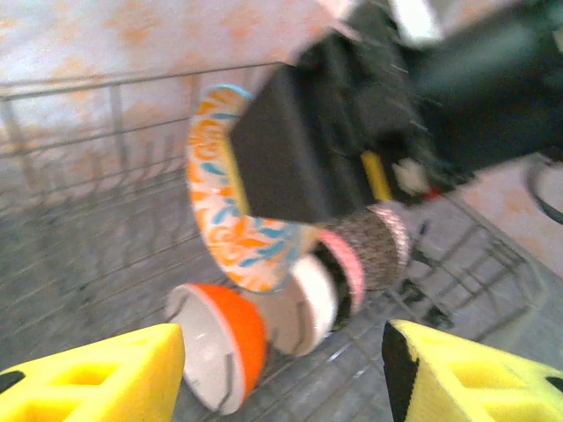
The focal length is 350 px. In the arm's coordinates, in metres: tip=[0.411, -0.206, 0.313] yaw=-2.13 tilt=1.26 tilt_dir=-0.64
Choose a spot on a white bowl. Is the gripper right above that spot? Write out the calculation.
White bowl: pixel (303, 304)
Where the gripper would land: below the picture
Offset right in the picture ≈ 0.063 m
Offset up in the picture ≈ 0.121 m
Picture right, in the arm's axes = (cos(yaw), sin(yaw)) = (cos(-2.13), sin(-2.13)) = (-0.531, -0.848)
Picture up, in the arm's axes = (-sin(yaw), cos(yaw)) = (0.848, -0.531)
Move = offset right · picture right + offset up · picture up = 0.063 · (-0.531, -0.848) + 0.121 · (0.848, -0.531) = (0.069, -0.118) m
Goal = tip + move = (0.411, -0.206) + (0.069, -0.118) = (0.480, -0.324) m
Distance to move = √(0.069² + (-0.118)²) = 0.137 m
Lined up (within 0.02 m)? 0.137 ≥ 0.02, so no
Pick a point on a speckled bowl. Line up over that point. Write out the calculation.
Speckled bowl: pixel (376, 251)
Where the gripper would land: below the picture
Offset right in the picture ≈ 0.151 m
Offset up in the picture ≈ 0.200 m
Picture right, in the arm's axes = (cos(yaw), sin(yaw)) = (cos(-2.13), sin(-2.13)) = (-0.531, -0.848)
Picture up, in the arm's axes = (-sin(yaw), cos(yaw)) = (0.848, -0.531)
Move = offset right · picture right + offset up · picture up = 0.151 · (-0.531, -0.848) + 0.200 · (0.848, -0.531) = (0.089, -0.234) m
Goal = tip + move = (0.411, -0.206) + (0.089, -0.234) = (0.500, -0.440) m
Distance to move = √(0.089² + (-0.234)²) = 0.250 m
Already lined up (within 0.02 m)? 0.250 ≥ 0.02, so no
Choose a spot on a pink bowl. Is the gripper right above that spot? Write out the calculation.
Pink bowl: pixel (351, 268)
Where the gripper would land: below the picture
Offset right in the picture ≈ 0.108 m
Offset up in the picture ≈ 0.156 m
Picture right, in the arm's axes = (cos(yaw), sin(yaw)) = (cos(-2.13), sin(-2.13)) = (-0.531, -0.848)
Picture up, in the arm's axes = (-sin(yaw), cos(yaw)) = (0.848, -0.531)
Move = offset right · picture right + offset up · picture up = 0.108 · (-0.531, -0.848) + 0.156 · (0.848, -0.531) = (0.075, -0.174) m
Goal = tip + move = (0.411, -0.206) + (0.075, -0.174) = (0.486, -0.380) m
Distance to move = √(0.075² + (-0.174)²) = 0.189 m
Lined up (within 0.02 m)? 0.189 ≥ 0.02, so no
